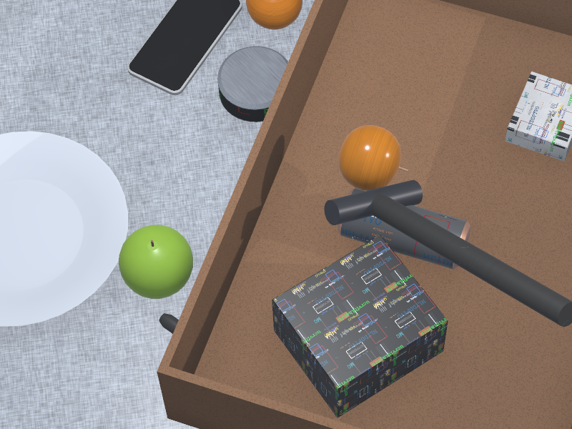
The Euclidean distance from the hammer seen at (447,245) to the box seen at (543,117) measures 0.27 m.
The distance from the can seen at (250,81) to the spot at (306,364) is 0.35 m.
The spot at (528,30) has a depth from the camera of 1.89 m.
